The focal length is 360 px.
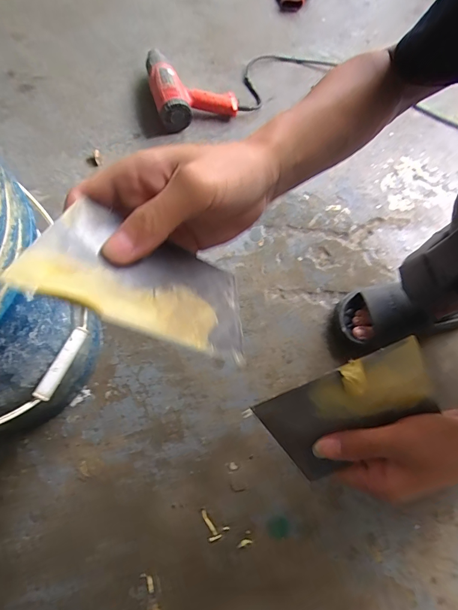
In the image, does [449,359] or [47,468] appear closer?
[47,468]

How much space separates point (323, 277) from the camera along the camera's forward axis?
681mm

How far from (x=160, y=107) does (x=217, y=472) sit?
0.712 meters

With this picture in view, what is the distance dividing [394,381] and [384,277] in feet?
1.507

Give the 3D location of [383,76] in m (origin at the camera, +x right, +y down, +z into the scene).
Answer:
(0.137, -0.201, 0.314)

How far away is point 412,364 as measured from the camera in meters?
0.270

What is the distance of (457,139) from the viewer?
33.29 inches

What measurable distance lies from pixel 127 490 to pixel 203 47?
978 millimetres

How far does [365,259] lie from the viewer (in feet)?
2.286

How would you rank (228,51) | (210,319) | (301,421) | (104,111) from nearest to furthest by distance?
(210,319) → (301,421) → (104,111) → (228,51)

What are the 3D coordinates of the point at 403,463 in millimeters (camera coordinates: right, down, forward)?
(125, 113, 254)

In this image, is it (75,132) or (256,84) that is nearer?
(75,132)

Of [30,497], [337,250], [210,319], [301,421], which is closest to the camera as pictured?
[210,319]

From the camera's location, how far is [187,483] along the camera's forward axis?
1.725 feet

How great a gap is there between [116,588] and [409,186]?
2.916ft

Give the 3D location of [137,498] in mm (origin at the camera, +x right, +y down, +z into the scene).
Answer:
(-133, 281, 516)

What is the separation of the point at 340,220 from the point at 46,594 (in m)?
0.775

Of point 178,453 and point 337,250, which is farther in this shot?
point 337,250

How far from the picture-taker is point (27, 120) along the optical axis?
786 millimetres

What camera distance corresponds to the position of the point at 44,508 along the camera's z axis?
1.668 feet

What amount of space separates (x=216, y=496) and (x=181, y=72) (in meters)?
0.861

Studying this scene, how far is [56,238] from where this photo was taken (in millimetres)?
176

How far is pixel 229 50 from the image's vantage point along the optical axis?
897 millimetres
